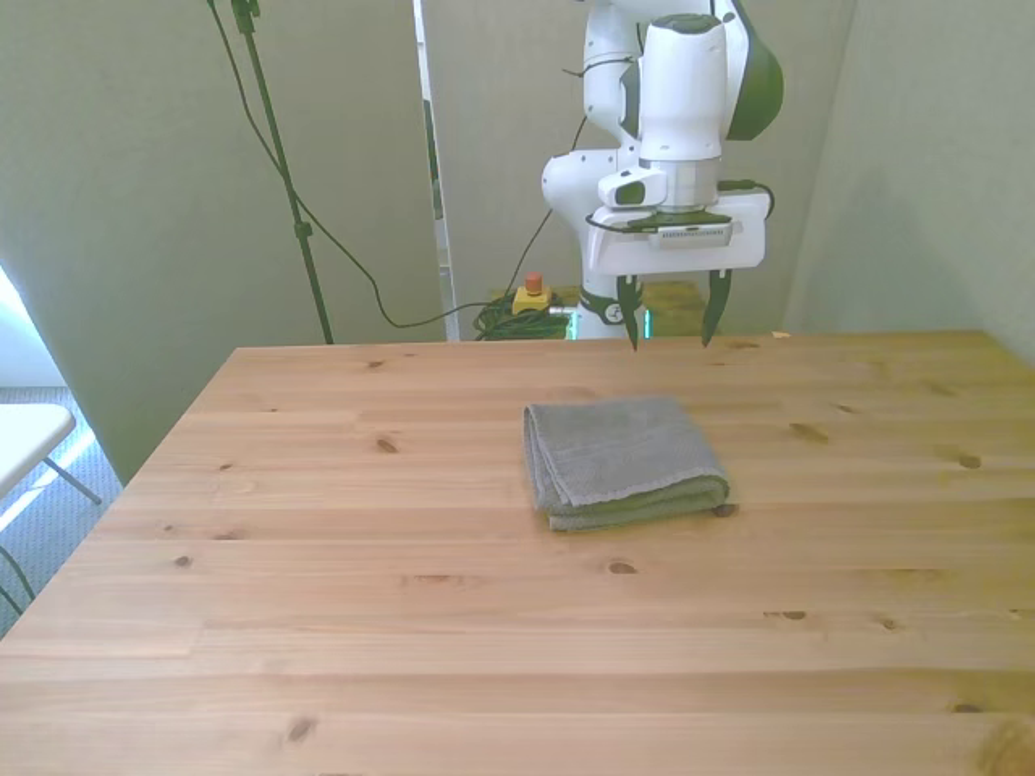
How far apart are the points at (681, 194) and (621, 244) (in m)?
0.084
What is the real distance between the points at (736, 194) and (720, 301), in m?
0.122
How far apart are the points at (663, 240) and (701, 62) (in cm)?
17.9
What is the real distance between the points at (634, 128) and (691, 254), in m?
0.152
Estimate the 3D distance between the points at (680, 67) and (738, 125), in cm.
14.1
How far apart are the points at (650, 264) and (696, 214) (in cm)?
7.2
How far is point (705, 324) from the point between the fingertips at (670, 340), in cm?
4.6
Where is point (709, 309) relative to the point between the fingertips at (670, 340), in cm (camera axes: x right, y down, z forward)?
3.9, -3.4, -3.0
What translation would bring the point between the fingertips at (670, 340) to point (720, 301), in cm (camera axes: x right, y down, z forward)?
5.1, -4.3, -3.5
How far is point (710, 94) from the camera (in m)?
0.621
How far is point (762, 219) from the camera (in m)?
0.701
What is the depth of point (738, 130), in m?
0.723
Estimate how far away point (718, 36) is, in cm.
60.8
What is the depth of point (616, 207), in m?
0.679
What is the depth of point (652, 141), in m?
0.660
